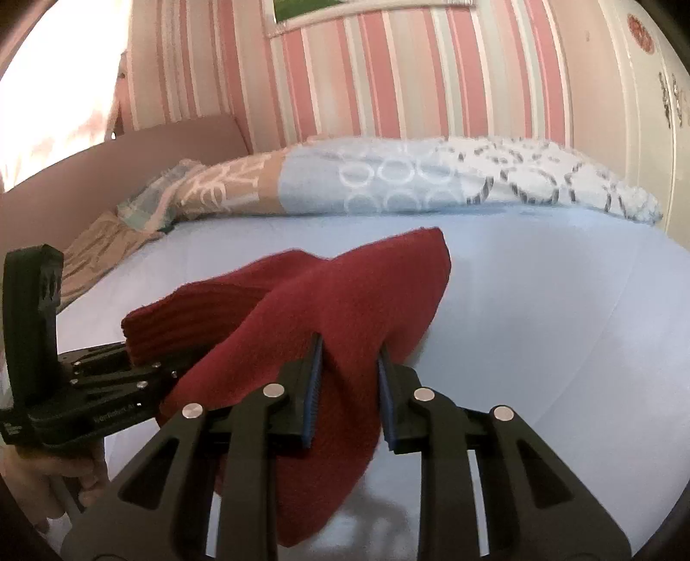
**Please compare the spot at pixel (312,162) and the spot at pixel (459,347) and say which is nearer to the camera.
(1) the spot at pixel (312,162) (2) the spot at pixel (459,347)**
2

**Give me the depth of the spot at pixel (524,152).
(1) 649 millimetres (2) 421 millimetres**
1

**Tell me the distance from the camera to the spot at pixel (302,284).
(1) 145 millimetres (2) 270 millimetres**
1

